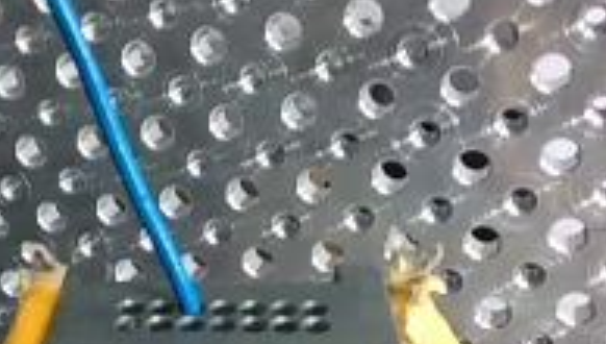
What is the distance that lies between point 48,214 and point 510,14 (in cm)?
14.0

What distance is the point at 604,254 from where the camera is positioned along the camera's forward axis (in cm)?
23.7

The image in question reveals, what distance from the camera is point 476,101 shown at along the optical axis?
0.23 metres

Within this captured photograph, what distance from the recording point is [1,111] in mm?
262

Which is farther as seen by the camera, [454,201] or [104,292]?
[454,201]

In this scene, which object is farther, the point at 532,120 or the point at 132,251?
the point at 132,251

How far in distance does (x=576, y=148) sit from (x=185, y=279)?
13.8 cm

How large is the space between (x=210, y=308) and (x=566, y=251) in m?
0.14

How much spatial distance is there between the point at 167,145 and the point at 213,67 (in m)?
0.03

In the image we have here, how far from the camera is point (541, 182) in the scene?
0.23 metres

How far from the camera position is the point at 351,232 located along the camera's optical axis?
249mm

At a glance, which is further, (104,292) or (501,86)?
(501,86)

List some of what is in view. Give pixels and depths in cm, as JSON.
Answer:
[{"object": "connector", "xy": [223, 336], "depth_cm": 11.2}, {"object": "perforated table", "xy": [576, 101], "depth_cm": 22.6}]

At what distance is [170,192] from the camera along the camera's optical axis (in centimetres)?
26.0

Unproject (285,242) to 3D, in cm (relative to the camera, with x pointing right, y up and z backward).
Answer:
(-0.5, -1.9, -25.5)

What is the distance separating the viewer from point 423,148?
23.8 centimetres

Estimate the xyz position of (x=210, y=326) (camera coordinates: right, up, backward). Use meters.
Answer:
(-0.011, -0.019, -0.114)

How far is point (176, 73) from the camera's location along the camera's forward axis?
0.25 meters
